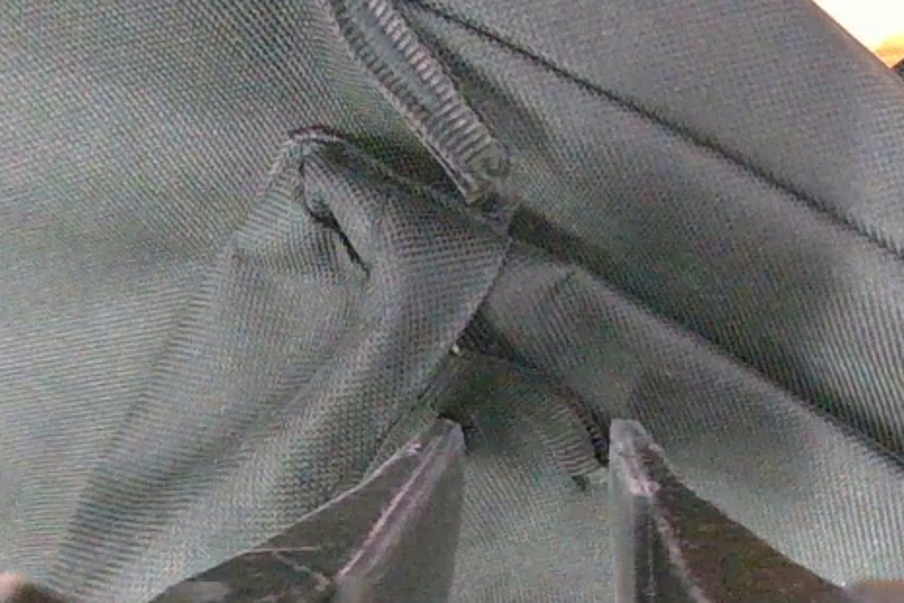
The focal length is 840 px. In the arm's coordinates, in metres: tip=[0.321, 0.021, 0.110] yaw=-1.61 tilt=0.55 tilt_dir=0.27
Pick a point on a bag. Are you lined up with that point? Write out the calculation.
Bag: at (45, 256)
Going straight down, the gripper lands at: (537, 434)
Offset right in the image ~ -0.094 m
Offset up in the image ~ 0.029 m
Image right, in the arm's axes = (cos(yaw), sin(yaw)) = (cos(-1.61), sin(-1.61)) = (-0.039, -0.999)
Image up, in the arm's axes = (-sin(yaw), cos(yaw)) = (0.999, -0.039)
Move = offset right * image right + offset up * image up = -0.094 * (-0.039, -0.999) + 0.029 * (0.999, -0.039) = (0.033, 0.093) m
New position = tip + move = (0.321, 0.021) + (0.033, 0.093) = (0.354, 0.114) m
Length of the move = sqrt(0.033**2 + 0.093**2) = 0.099 m
Lined up (within 0.02 m)? 0.099 >= 0.02, so no
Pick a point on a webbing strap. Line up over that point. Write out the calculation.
Webbing strap: at (387, 31)
Going straight down, the gripper lands at: (537, 434)
Offset right in the image ~ -0.017 m
Offset up in the image ~ 0.069 m
Image right, in the arm's axes = (cos(yaw), sin(yaw)) = (cos(-1.61), sin(-1.61)) = (-0.039, -0.999)
Image up, in the arm's axes = (-sin(yaw), cos(yaw)) = (0.999, -0.039)
Move = offset right * image right + offset up * image up = -0.017 * (-0.039, -0.999) + 0.069 * (0.999, -0.039) = (0.070, 0.014) m
New position = tip + move = (0.321, 0.021) + (0.070, 0.014) = (0.391, 0.035) m
Length of the move = sqrt(0.070**2 + 0.014**2) = 0.071 m
Lined up before the move (within 0.02 m)? 0.071 >= 0.02, so no
